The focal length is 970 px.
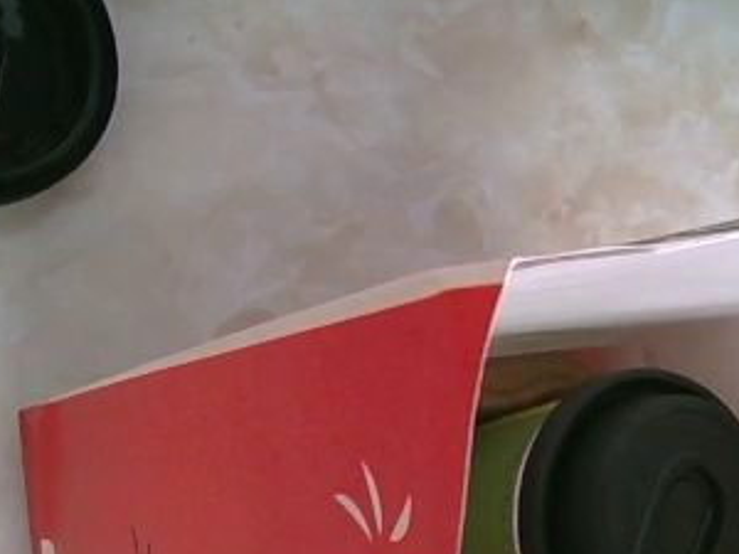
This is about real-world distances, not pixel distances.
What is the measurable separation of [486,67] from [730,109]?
5.52 inches

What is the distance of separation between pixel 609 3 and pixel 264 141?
0.619ft

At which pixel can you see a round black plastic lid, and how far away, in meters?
(654, 523), 0.254 meters

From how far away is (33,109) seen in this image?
31.7 centimetres

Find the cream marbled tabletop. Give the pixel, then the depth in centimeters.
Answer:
[469, 30], 41.8 centimeters

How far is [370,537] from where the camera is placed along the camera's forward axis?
106mm

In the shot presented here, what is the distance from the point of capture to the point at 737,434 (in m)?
0.273

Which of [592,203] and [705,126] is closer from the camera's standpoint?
[592,203]

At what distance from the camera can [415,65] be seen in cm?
40.3

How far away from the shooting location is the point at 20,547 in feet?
1.012

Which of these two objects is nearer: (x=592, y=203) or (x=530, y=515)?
(x=530, y=515)

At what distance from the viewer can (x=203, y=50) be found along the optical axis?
0.366m

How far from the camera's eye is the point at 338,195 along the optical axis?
0.378 m

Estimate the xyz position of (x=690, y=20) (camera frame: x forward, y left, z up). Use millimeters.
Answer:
(475, -158, 125)

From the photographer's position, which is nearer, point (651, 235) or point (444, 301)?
point (444, 301)

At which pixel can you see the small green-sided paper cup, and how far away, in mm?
[498,523], 265 mm

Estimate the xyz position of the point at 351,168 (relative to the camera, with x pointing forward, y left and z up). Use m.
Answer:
(0.382, 0.006, 0.041)

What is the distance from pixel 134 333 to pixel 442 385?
257mm

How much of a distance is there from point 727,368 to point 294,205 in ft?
0.549

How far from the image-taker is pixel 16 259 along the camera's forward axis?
325 millimetres
